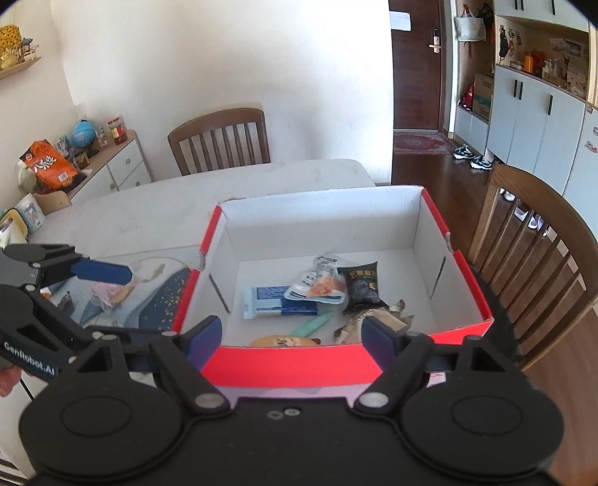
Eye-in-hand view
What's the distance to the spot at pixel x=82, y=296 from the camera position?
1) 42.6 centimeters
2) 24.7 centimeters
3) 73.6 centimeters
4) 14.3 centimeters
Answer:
1
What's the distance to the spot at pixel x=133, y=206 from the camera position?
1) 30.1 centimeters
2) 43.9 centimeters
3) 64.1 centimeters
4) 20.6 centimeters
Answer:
3
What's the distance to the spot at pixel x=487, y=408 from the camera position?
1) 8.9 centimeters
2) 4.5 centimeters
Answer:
2
